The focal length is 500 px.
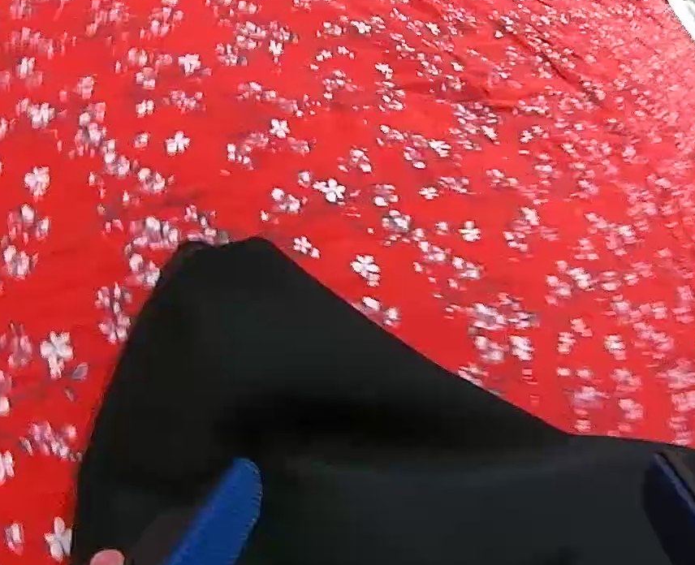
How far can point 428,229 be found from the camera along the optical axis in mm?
208

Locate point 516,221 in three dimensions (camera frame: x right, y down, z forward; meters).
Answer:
(0.082, -0.031, 0.233)

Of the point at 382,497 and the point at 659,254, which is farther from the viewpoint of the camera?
the point at 659,254

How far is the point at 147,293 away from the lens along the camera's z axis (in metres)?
0.151

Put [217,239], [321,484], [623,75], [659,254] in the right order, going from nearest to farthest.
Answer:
[321,484] < [217,239] < [659,254] < [623,75]

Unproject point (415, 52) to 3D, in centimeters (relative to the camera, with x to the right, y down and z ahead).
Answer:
(3.6, -14.3, 28.4)

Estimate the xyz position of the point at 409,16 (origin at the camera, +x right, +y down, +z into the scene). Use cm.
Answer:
(3.5, -18.7, 31.3)

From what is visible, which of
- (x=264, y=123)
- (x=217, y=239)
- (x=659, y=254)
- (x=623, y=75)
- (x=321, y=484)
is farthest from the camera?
(x=623, y=75)

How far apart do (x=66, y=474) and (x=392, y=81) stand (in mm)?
238

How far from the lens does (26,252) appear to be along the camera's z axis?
141 millimetres

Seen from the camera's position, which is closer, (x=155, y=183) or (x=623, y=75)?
(x=155, y=183)

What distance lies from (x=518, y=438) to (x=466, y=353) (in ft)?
0.141

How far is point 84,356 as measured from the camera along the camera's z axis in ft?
0.437

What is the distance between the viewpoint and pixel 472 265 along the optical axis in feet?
0.676

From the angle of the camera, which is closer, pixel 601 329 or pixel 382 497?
pixel 382 497

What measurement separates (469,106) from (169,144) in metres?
0.175

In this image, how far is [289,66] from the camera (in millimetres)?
234

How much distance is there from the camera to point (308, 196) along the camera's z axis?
194 mm

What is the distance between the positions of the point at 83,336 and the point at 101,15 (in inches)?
6.94

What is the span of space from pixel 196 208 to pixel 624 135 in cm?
34.4

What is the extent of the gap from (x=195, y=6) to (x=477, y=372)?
0.776 feet

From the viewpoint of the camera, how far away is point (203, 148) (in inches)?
7.39

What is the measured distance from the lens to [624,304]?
234mm
